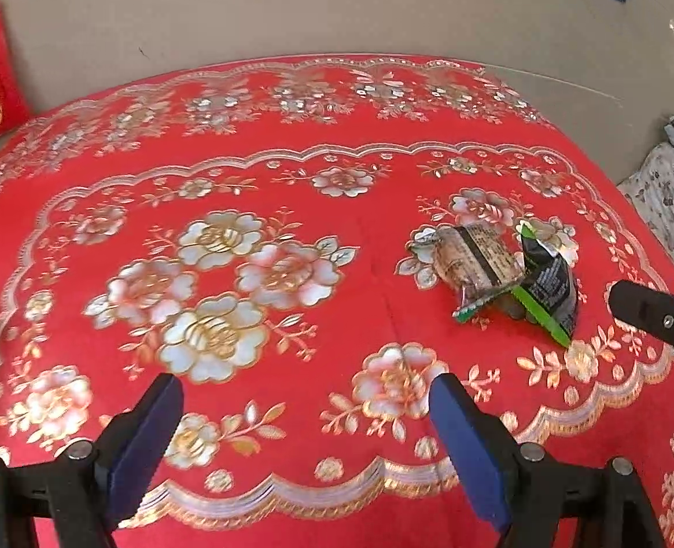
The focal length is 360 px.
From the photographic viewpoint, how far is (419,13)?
47.0 cm

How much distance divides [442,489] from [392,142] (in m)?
0.289

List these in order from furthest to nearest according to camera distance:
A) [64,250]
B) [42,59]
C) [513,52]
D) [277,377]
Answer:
[513,52] > [42,59] > [64,250] > [277,377]

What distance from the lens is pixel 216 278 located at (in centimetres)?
21.0

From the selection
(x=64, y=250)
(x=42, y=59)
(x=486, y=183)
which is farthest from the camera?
(x=42, y=59)

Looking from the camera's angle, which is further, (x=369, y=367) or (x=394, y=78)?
(x=394, y=78)

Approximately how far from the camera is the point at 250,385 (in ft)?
0.555

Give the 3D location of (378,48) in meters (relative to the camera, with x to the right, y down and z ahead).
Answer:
(0.078, -0.382, 0.516)

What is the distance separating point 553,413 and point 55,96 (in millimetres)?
757

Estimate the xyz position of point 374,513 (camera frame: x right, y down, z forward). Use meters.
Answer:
(0.019, 0.107, 0.133)

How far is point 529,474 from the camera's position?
63mm

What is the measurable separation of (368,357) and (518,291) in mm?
94

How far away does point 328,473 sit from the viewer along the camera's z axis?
14.5 cm

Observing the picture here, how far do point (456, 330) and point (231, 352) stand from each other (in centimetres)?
12.7

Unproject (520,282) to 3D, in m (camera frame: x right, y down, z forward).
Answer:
(0.106, 0.004, 0.185)

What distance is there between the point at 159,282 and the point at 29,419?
12.4 centimetres

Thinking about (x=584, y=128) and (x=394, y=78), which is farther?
(x=584, y=128)

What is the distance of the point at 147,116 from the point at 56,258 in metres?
0.231

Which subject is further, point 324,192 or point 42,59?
point 42,59

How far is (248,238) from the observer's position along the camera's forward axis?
232 mm

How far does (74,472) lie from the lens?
5.3cm

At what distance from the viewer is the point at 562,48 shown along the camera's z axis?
52.7 centimetres

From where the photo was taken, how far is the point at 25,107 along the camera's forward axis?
385mm
